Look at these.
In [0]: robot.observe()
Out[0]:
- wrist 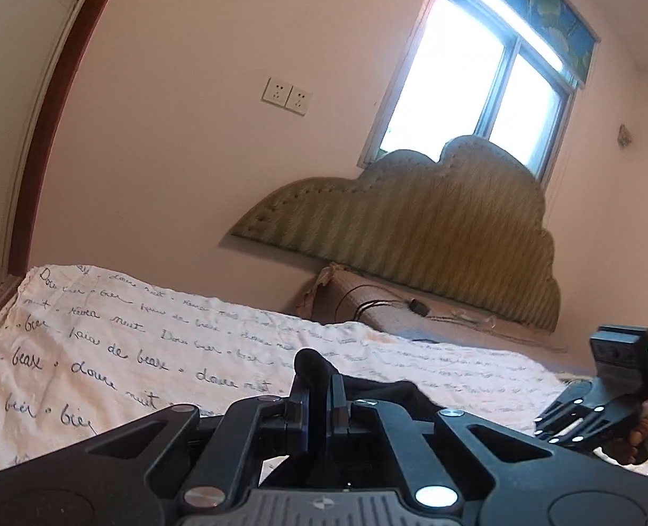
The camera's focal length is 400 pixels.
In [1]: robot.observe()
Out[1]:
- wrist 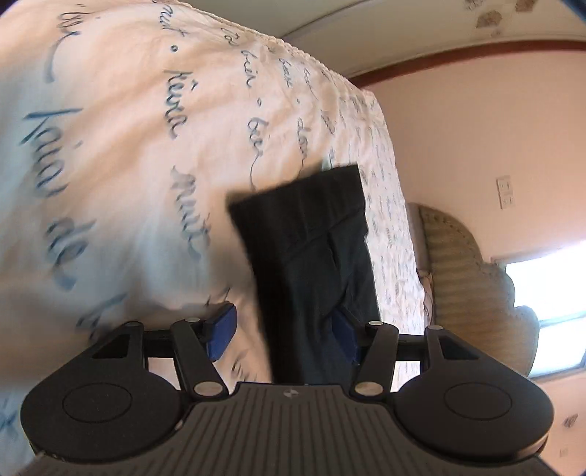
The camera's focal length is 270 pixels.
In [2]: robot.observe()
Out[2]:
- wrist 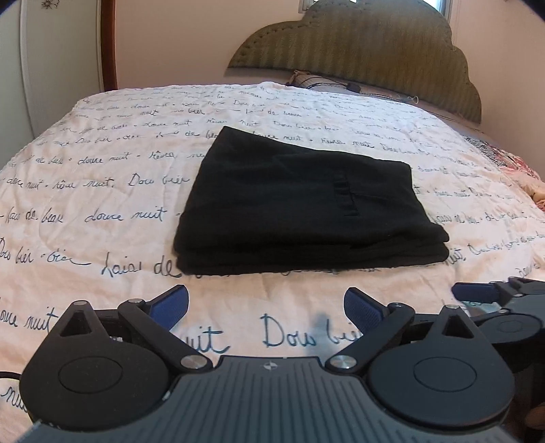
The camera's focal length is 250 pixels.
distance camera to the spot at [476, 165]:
47 centimeters.
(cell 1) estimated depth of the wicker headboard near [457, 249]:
130 centimeters.
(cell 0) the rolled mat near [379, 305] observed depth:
122 centimeters.
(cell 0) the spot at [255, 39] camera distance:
120 centimeters.
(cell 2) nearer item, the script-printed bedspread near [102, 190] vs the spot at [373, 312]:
The spot at [373, 312].
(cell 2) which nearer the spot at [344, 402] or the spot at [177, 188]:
The spot at [344, 402].
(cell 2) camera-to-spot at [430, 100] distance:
142 centimeters.
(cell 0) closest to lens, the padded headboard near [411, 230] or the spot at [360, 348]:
The spot at [360, 348].
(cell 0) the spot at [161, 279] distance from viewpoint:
133 centimeters.
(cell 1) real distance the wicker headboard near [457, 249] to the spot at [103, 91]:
158 centimeters.
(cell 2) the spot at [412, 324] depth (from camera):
8 centimeters.
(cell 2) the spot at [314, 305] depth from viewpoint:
18 centimeters.
